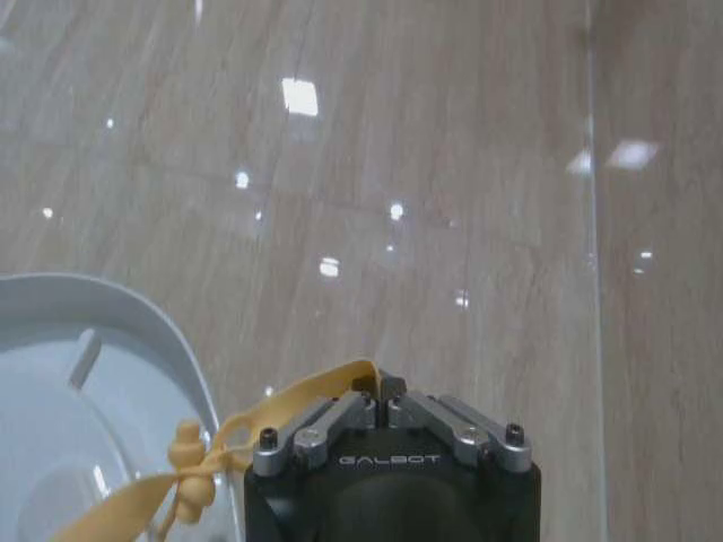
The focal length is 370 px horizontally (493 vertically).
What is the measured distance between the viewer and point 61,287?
228 mm
